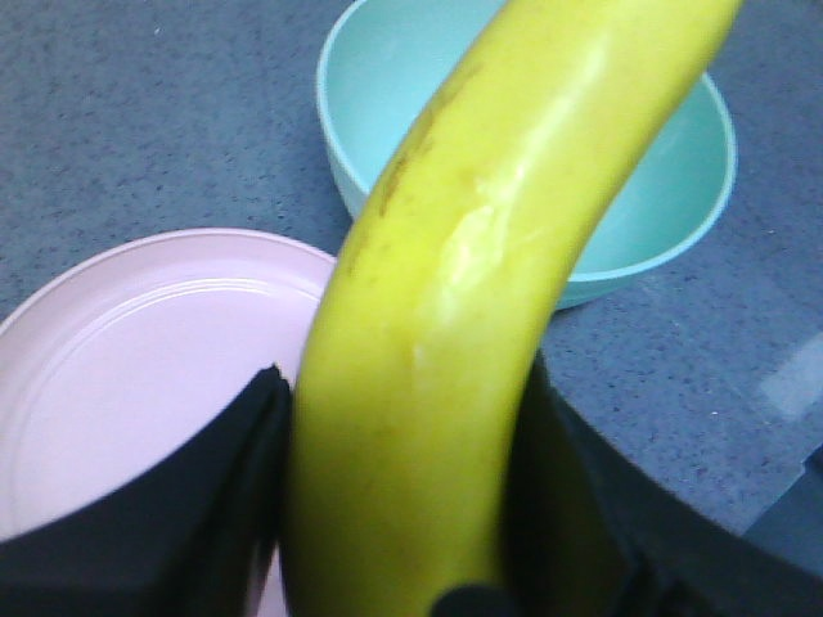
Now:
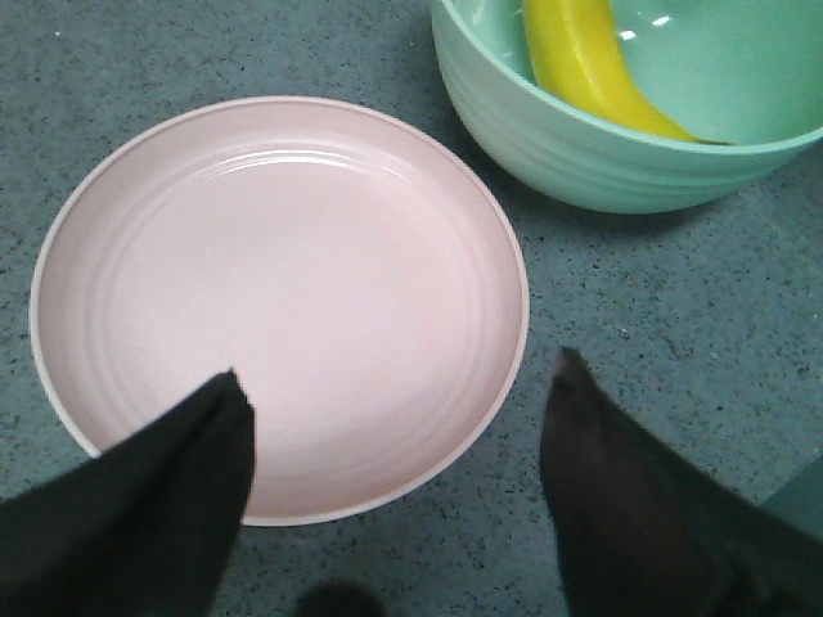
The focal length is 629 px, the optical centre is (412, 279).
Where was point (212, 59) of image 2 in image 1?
[128, 180]
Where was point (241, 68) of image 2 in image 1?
[157, 188]
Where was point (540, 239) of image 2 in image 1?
hidden
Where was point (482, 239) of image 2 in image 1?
hidden
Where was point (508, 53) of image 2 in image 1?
hidden
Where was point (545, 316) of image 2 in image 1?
hidden
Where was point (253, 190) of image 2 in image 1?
[168, 326]
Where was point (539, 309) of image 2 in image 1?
hidden
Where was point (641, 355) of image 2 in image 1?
hidden
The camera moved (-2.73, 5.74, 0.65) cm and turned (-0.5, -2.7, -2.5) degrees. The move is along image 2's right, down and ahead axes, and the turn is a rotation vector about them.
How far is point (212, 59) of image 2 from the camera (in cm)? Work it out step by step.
In image 1: (128, 180)
Lens distortion: small
Corrected for the turn = (128, 180) rotated by (0.5, 2.7, 2.5) degrees = (167, 165)
Disparity in y = 165 - 59 = 106 px
Pixels from centre = 165 - 279 = -114 px
Depth = (focal length * move down - pixels from centre * move ahead) / disparity = (629 * 5.74 - (-114) * 0.65) / 106 = (3610.46 - (-74.1)) / 106 = 3684.56 / 106 = 34.8 cm
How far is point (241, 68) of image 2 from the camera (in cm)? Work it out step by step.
In image 1: (157, 188)
Lens distortion: small
Corrected for the turn = (157, 188) rotated by (0.5, 2.7, 2.5) degrees = (195, 174)
Disparity in y = 174 - 68 = 106 px
Pixels from centre = 174 - 279 = -105 px
Depth = (focal length * move down - pixels from centre * move ahead) / disparity = (629 * 5.74 - (-105) * 0.65) / 106 = (3610.46 - (-68.25)) / 106 = 3678.71 / 106 = 34.7 cm
